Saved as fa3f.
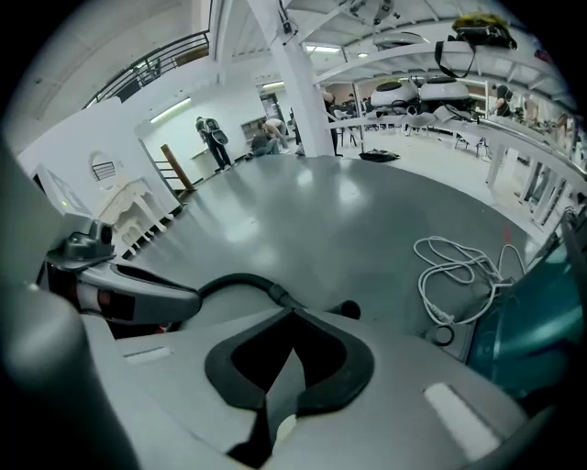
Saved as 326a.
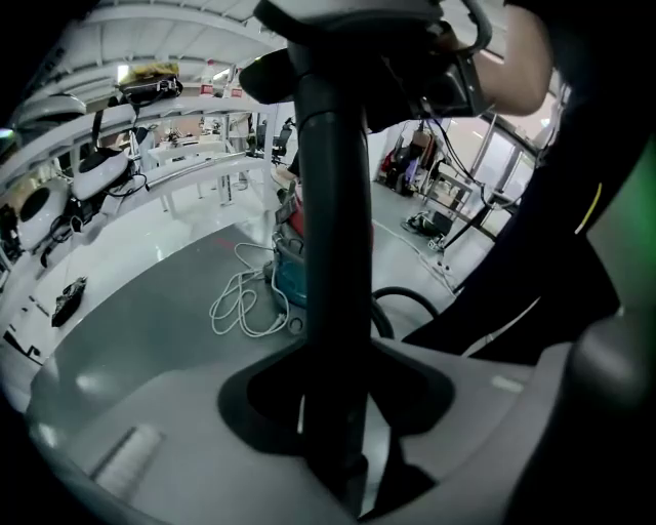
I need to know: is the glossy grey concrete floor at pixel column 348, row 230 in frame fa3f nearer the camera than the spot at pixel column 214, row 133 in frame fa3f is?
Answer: Yep
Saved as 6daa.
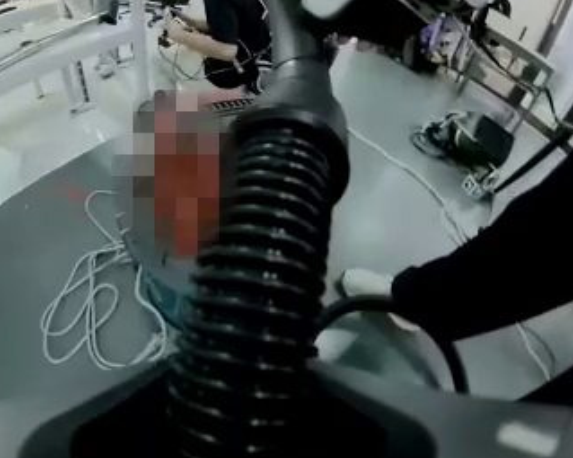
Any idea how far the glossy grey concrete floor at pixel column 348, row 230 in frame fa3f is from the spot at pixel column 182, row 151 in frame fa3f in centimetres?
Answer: 467.0 centimetres
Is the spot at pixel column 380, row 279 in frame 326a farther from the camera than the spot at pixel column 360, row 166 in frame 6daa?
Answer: Nope
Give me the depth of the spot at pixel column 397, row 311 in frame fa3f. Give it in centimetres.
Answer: 27.5 centimetres
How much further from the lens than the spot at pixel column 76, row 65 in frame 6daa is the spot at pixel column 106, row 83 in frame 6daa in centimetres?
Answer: 33.9 centimetres
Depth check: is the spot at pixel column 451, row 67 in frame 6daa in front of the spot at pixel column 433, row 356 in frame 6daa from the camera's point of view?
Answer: Nope
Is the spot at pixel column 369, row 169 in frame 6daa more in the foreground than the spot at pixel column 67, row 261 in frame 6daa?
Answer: Nope
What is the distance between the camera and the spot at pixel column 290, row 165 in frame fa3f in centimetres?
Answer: 141.4 centimetres
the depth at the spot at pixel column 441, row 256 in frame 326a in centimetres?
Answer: 135.9 centimetres
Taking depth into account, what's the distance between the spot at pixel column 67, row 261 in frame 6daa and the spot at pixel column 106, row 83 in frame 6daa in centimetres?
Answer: 142.0 centimetres
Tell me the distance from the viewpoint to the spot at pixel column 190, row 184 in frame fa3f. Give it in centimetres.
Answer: 272.4 centimetres
